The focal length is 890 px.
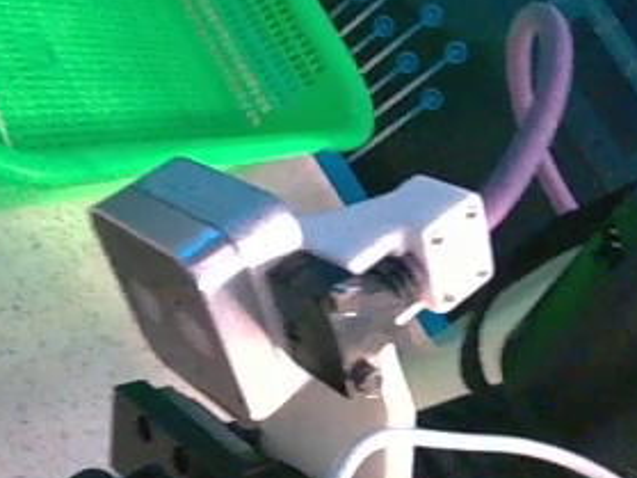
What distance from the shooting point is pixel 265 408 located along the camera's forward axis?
16.3 cm

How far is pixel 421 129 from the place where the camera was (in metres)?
0.749

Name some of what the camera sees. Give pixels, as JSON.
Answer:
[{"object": "white cable", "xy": [503, 444]}]

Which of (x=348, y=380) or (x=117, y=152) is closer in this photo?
(x=348, y=380)

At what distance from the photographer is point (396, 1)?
2.415ft

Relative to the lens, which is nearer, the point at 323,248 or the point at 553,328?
the point at 323,248

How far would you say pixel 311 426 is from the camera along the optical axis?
0.567 ft

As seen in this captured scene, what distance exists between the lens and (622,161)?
0.679 m

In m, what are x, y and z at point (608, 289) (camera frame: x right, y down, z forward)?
(0.063, 0.011, 0.193)

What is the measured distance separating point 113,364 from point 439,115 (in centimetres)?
38.7

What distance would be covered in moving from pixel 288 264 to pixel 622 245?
83mm

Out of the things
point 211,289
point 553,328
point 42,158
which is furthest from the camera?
point 42,158

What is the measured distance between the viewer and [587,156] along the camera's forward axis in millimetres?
690

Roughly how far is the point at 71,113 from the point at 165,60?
119 mm

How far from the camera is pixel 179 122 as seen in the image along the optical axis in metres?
0.603

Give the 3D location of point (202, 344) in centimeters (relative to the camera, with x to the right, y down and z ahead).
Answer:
(-2.1, 1.9, 15.9)

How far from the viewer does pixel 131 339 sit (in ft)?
1.559

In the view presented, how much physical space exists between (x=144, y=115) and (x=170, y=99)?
0.036 metres
